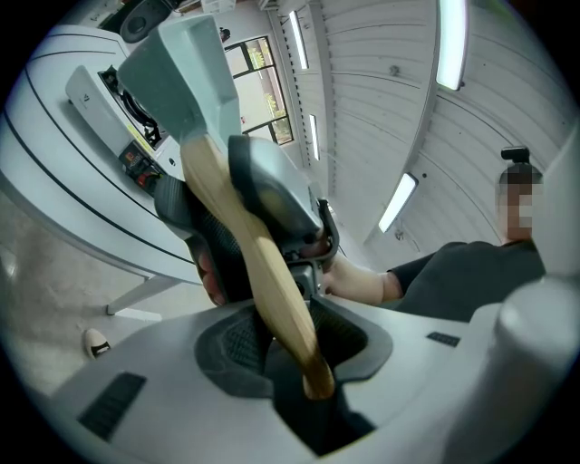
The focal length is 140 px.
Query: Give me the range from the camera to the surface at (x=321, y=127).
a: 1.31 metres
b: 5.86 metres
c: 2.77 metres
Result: c
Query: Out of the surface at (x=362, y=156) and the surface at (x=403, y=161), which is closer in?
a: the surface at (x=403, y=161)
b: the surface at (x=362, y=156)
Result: a
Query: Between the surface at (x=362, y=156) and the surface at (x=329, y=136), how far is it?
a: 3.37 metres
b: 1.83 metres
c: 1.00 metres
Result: c
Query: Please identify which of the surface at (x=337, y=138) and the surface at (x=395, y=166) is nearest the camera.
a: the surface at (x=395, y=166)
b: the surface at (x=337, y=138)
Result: a
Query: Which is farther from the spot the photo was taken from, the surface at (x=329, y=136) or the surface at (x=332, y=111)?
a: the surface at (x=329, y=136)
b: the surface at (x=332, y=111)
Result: a
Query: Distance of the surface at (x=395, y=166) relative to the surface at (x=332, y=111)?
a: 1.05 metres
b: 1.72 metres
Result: b
